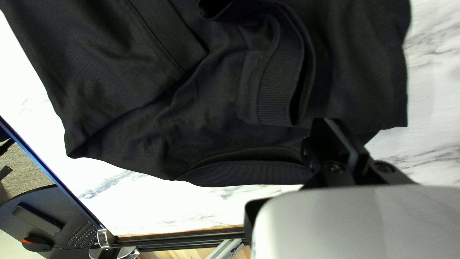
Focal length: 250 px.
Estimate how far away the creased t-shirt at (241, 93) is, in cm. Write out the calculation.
Actual size: about 34.2 cm
Edge pixels: (47, 93), (405, 93)
Apparent size = 405 - 47 = 358 px
Depth = focal length * actual size / apparent size = 250 * 34.2 / 358 = 23.9 cm
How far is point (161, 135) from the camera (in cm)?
27.1
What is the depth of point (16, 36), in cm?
22.7
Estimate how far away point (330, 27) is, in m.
0.199
